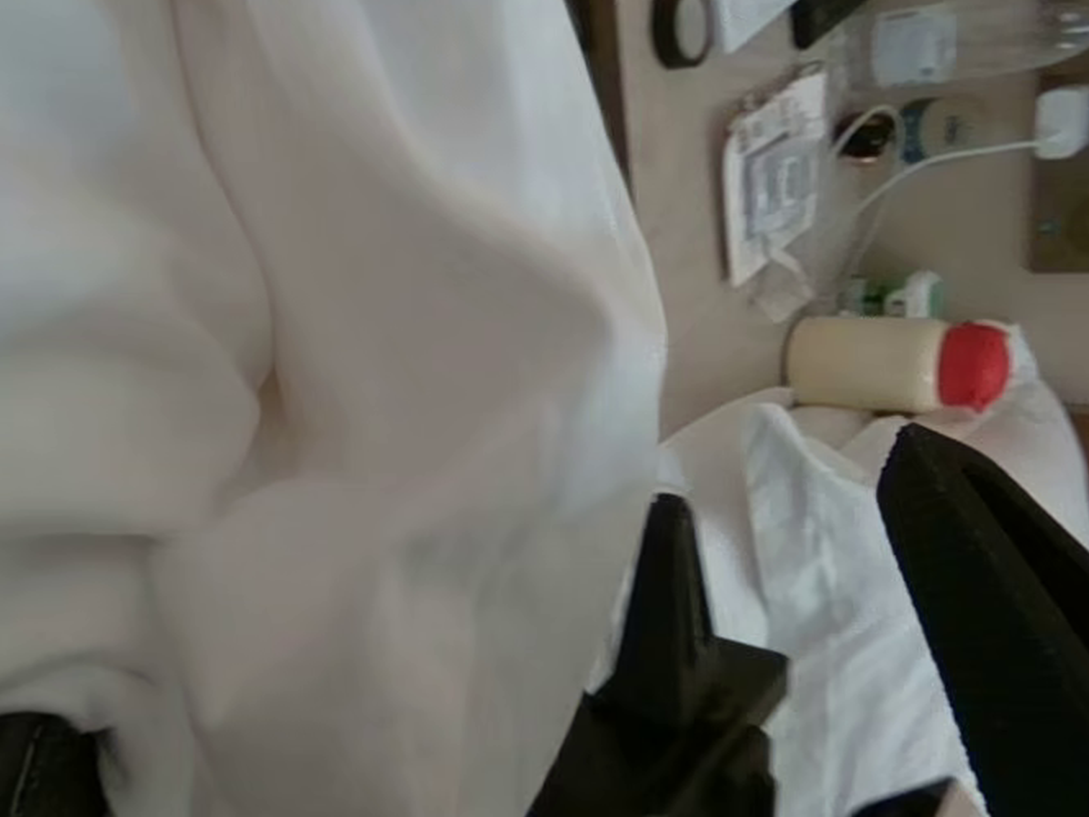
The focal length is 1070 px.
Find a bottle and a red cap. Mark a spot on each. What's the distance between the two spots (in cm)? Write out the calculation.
Bottle: at (989, 35), depth ~ 92.5 cm
Red cap: at (975, 365), depth ~ 89.7 cm
Offset across the image ~ 29.4 cm
Depth offset = 92.5 - 89.7 = 2.8 cm
Straight-line distance = sqrt(offset across the image**2 + depth offset**2) = sqrt(29.4**2 + 2.8**2) = 29.5 cm
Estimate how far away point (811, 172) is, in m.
0.925
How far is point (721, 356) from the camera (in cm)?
89.1
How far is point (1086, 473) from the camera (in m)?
0.965
